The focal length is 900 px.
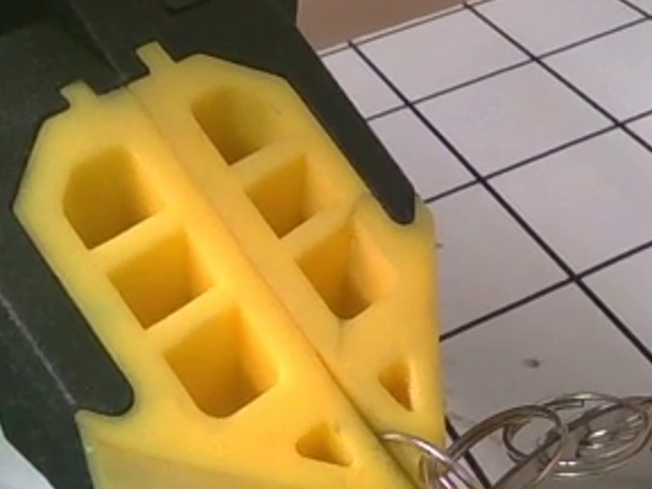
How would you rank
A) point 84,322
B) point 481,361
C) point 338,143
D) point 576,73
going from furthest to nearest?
point 576,73 > point 481,361 > point 338,143 > point 84,322

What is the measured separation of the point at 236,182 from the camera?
0.11 meters

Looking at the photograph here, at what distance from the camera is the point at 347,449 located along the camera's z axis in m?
0.10

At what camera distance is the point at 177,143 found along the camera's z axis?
0.11m

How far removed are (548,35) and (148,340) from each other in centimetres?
59.6

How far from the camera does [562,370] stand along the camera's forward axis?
0.41 m

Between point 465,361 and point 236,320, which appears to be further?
point 465,361

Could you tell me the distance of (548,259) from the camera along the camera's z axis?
1.537 ft

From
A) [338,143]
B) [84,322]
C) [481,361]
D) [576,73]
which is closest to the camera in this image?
[84,322]

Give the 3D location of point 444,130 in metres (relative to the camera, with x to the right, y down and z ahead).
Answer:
(0.077, -0.074, 0.574)

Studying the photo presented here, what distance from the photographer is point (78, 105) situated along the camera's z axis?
0.11 meters

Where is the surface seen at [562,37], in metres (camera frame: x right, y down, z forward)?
(0.173, -0.151, 0.635)

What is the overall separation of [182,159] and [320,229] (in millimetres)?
18

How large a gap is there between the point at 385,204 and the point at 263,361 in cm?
2.6

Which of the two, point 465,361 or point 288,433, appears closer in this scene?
point 288,433

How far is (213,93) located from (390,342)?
0.127ft

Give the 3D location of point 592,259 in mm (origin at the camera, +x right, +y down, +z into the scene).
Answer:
(141, 8, 463)

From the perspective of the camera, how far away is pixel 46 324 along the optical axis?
0.10 metres

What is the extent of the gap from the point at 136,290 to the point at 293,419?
0.076 ft

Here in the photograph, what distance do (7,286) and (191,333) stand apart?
19mm

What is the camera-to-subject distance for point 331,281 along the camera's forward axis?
11.5 cm

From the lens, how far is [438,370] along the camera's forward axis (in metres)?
0.11

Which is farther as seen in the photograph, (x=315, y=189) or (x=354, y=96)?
(x=354, y=96)
